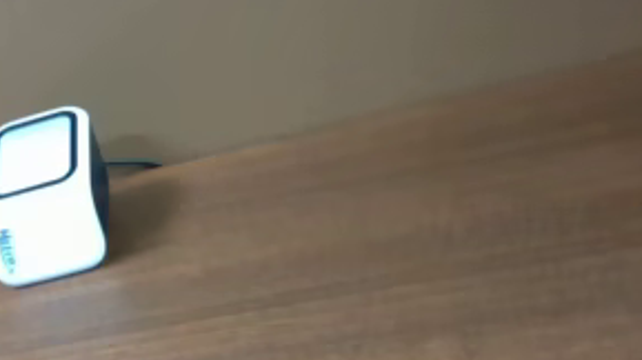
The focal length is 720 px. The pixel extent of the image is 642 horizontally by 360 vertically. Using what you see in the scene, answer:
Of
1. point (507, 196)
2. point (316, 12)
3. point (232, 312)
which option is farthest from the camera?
point (316, 12)

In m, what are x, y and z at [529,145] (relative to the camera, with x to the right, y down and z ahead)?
(0.138, -0.024, 0.528)

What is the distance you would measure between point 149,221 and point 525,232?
10.50 inches

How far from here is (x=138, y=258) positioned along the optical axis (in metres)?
0.499

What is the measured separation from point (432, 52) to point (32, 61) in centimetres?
32.8

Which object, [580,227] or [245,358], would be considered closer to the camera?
[245,358]

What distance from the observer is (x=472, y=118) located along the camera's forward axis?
58.3 cm

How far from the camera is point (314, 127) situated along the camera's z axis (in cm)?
62.8

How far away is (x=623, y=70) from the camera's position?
0.601 metres

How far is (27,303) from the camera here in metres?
0.476

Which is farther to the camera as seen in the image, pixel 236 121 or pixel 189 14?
pixel 236 121

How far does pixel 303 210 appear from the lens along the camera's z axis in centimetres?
51.3

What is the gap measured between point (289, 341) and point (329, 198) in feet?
0.488

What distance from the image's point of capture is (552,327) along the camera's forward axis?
0.371 m

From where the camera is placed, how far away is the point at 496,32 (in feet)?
1.989

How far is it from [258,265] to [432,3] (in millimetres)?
260

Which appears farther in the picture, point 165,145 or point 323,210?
point 165,145

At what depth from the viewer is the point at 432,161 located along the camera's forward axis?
53.7cm

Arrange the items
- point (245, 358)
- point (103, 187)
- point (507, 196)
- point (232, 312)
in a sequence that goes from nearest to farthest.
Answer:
point (245, 358), point (232, 312), point (507, 196), point (103, 187)

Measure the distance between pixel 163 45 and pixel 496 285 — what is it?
32.4 cm

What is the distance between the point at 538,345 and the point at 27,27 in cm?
43.9

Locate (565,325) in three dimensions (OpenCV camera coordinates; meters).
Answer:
(0.112, 0.069, 0.370)

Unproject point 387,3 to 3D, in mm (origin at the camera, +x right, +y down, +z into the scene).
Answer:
(49, -138, 585)
